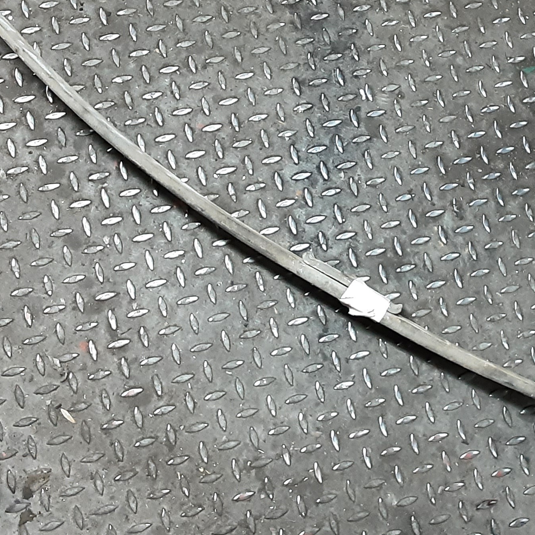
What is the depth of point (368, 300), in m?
1.175
